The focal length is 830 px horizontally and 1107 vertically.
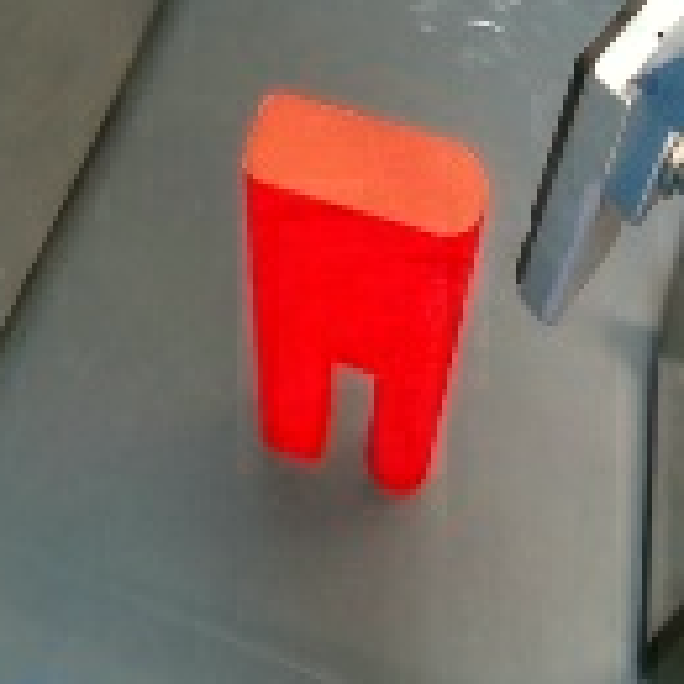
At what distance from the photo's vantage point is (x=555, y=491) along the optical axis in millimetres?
259

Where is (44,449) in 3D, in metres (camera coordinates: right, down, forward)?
(-0.093, 0.025, 0.258)

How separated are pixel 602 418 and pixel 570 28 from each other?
0.135 metres

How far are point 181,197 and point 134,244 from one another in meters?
0.022

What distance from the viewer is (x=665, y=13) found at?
0.107 m

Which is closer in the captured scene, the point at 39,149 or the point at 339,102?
the point at 39,149

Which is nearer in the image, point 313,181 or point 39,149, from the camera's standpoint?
point 313,181

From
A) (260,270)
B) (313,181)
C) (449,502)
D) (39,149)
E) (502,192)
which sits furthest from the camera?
(502,192)

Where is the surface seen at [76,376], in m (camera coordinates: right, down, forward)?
(-0.087, 0.008, 0.268)

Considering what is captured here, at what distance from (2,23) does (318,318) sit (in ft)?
0.499

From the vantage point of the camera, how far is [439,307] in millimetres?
188

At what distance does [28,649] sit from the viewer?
0.234 metres

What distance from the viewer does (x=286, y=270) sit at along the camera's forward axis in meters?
0.194

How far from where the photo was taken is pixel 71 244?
28.8 centimetres

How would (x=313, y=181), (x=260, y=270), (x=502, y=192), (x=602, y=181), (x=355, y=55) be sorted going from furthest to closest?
(x=355, y=55), (x=502, y=192), (x=260, y=270), (x=313, y=181), (x=602, y=181)

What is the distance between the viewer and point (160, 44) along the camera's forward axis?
32.7 centimetres

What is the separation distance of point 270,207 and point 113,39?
6.29 inches

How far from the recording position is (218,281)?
11.20 inches

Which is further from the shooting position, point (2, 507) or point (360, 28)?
point (360, 28)

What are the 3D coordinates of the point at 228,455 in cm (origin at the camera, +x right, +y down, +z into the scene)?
(-3.5, 2.6, 26.0)

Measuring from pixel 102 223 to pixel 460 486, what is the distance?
142 millimetres

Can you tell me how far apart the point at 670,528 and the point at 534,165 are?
4.38 inches

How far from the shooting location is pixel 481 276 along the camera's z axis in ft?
0.948
